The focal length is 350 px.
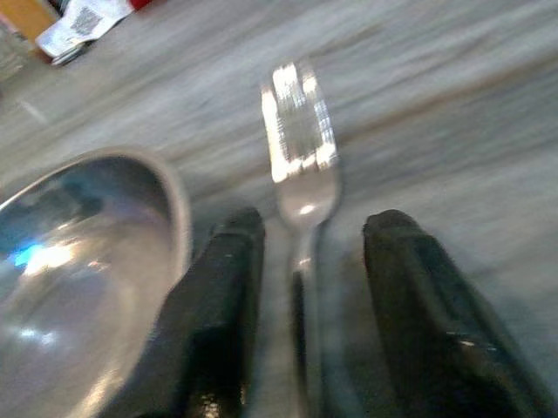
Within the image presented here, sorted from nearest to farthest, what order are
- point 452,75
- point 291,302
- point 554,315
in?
point 554,315
point 291,302
point 452,75

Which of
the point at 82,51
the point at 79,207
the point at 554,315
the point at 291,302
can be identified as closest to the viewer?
the point at 554,315

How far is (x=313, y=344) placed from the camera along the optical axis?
8.8 centimetres

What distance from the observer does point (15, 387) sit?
12.6 cm

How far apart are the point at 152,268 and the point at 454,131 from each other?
0.375 ft

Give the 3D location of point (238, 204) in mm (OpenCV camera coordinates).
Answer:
(-15, 0, 133)

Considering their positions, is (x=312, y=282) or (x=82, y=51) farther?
(x=82, y=51)

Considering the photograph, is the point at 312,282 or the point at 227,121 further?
the point at 227,121

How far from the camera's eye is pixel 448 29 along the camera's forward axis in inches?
5.75

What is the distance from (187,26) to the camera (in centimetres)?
31.0

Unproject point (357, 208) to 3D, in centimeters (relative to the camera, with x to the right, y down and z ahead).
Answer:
(2.4, 0.2, 10.9)

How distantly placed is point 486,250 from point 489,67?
0.075 m

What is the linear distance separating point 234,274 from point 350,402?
0.039 meters

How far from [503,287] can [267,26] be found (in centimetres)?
21.1

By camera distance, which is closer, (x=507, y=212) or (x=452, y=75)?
(x=507, y=212)

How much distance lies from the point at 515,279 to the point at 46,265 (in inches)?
6.75

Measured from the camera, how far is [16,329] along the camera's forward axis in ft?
0.476

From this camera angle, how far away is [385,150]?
0.394ft

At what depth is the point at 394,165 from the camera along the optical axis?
11.4 centimetres

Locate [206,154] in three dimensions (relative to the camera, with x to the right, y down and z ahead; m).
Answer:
(-0.034, -0.023, 0.164)

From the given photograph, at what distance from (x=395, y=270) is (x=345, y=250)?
0.022 m

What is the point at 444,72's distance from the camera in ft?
0.431

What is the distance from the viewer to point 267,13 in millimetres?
245
